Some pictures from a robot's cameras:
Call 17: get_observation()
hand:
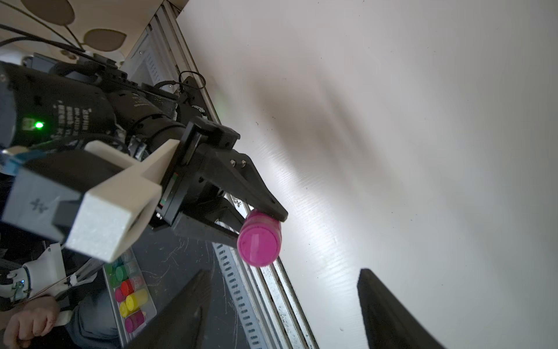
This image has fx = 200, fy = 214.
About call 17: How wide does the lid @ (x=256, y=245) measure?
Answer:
3.3 cm.
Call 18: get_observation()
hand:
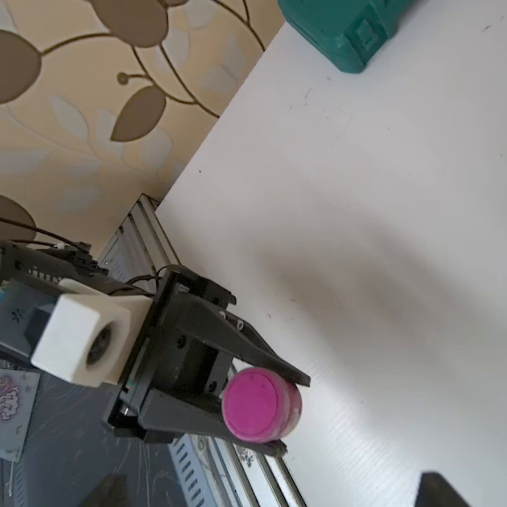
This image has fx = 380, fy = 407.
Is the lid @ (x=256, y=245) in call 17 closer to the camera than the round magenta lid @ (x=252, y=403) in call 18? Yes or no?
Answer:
Yes.
